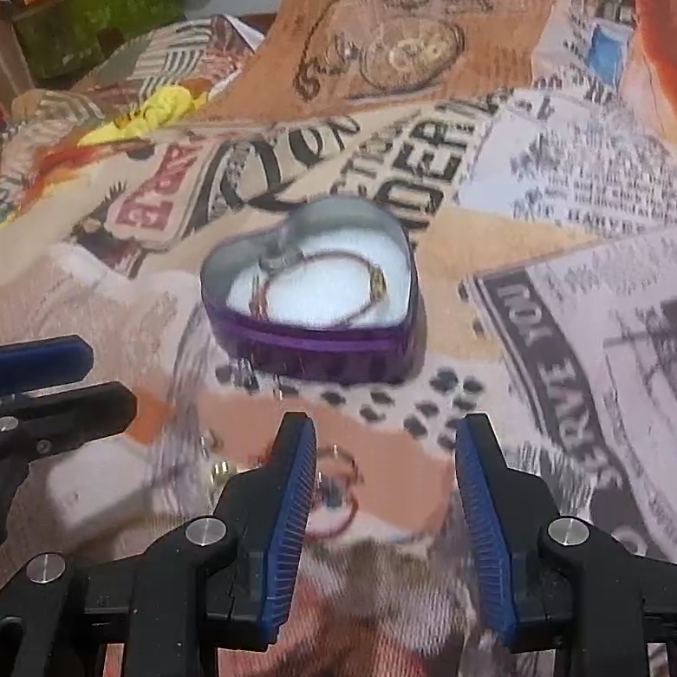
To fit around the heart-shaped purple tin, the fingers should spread 4 inches.
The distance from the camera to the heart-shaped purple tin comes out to 9 inches.
